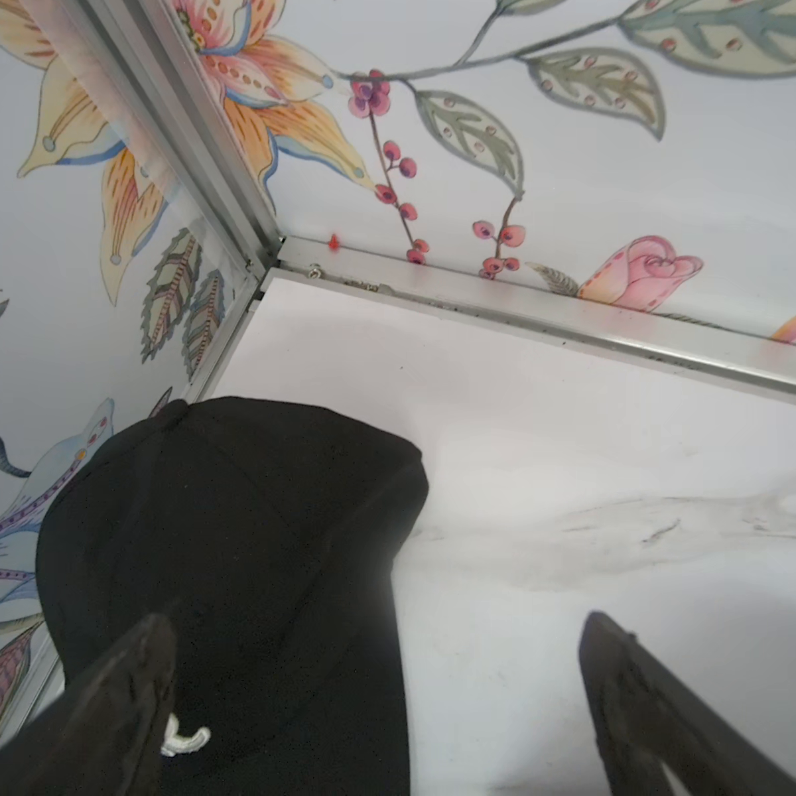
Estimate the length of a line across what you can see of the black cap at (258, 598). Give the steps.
Physical size ≈ 14.8 cm
Endpoints: (38, 585), (392, 607)
Size in pixels = √((392 - 38)² + (607 - 585)²) = 355 px
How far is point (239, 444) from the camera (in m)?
0.17
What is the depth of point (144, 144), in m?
0.27
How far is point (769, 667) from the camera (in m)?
0.19
